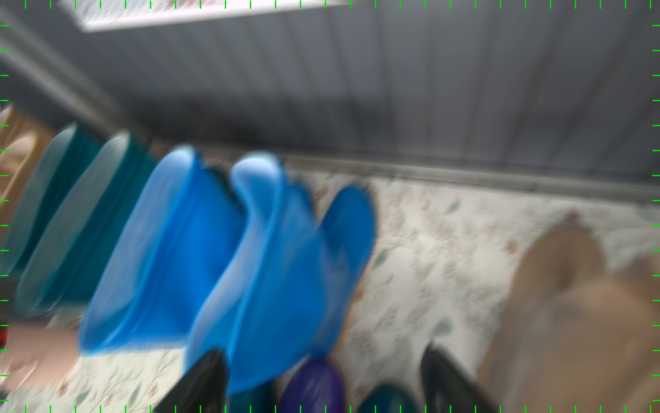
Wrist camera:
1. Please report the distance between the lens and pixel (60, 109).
605mm
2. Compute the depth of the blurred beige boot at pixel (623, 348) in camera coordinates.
155mm
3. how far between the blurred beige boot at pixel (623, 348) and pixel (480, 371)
240mm
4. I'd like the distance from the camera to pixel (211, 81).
488mm
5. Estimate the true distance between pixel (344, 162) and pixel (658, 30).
405mm
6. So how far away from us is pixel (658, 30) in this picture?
255mm
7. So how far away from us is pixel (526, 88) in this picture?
338mm
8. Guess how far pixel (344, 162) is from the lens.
558mm
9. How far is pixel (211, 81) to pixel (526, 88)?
459mm
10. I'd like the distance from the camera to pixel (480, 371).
362mm
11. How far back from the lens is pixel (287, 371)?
425mm
